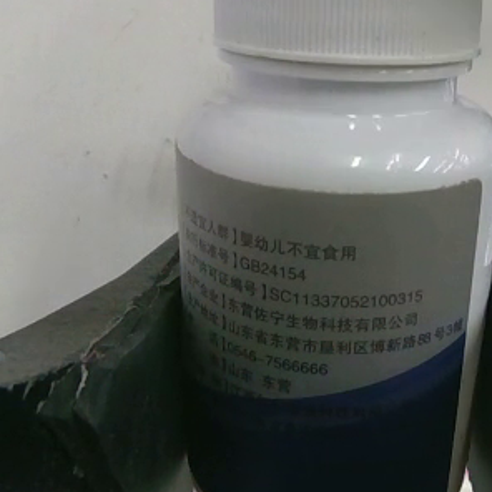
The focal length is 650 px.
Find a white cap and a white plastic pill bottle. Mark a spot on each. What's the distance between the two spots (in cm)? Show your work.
White cap: pixel (305, 12), depth ≈ 8.2 cm
White plastic pill bottle: pixel (341, 178), depth ≈ 8.0 cm
Difference in the image plane ≈ 2.1 cm
Depth difference = 8.2 - 8.0 = 0.2 cm
Distance = sqrt(difference in the image plane^2 + depth difference^2) = sqrt(2.1^2 + 0.2^2) = 2.1 cm
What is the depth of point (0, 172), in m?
0.315
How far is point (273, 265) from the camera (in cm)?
8.5
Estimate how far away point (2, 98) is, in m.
0.336
